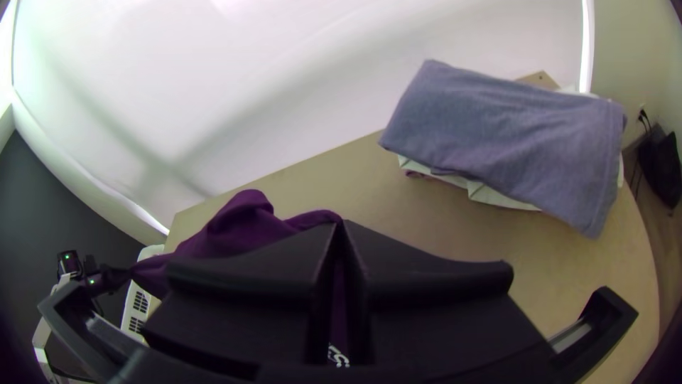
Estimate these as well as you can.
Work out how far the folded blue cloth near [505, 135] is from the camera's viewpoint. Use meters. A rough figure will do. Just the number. 0.23
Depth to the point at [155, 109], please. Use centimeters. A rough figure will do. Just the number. 51
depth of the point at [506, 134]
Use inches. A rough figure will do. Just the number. 9
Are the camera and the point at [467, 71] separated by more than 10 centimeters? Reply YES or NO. YES
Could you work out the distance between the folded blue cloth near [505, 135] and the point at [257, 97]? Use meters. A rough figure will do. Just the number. 0.48
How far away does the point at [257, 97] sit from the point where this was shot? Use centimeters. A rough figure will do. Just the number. 51
